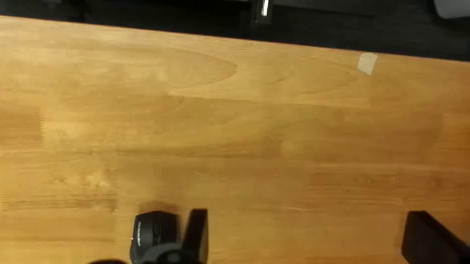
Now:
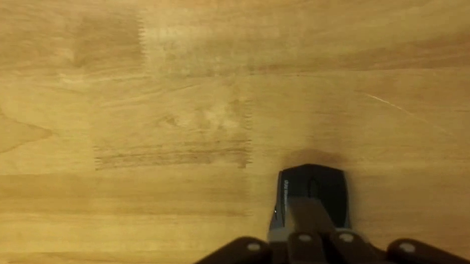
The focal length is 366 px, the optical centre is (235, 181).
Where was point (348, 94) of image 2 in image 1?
[180, 170]
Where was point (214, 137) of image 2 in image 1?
[92, 191]
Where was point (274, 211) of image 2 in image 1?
[132, 240]
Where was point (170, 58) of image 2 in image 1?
[62, 141]
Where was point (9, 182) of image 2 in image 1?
out of view
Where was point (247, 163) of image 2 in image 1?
[115, 208]
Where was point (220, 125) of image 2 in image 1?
[97, 184]
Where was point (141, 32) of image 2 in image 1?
[42, 123]
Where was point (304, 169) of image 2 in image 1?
[152, 214]
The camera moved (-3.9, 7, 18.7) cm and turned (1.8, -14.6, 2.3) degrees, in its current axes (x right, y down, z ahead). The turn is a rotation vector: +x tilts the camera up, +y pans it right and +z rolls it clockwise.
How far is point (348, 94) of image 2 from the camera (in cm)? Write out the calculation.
Match in image 1: (180, 170)
Lens distortion: small
Without the rotation = (180, 170) rotated by (-1.8, 14.6, -2.3) degrees = (274, 182)
Shift in y = 182 - 94 = 88 px
Pixels from centre = 182 - 181 = 1 px
Depth = (focal length * move down - pixels from centre * move ahead) / shift = (366 * 7 - 1 * 18.7) / 88 = (2562 - 18.7) / 88 = 2543.3 / 88 = 28.9 cm
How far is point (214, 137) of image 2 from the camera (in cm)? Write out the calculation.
Match in image 1: (92, 191)
Lens distortion: small
Without the rotation = (92, 191) rotated by (-1.8, 14.6, -2.3) degrees = (192, 205)
Shift in y = 205 - 137 = 68 px
Pixels from centre = 205 - 181 = 24 px
Depth = (focal length * move down - pixels from centre * move ahead) / shift = (366 * 7 - 24 * 18.7) / 68 = (2562 - 448.8) / 68 = 2113.2 / 68 = 31.1 cm
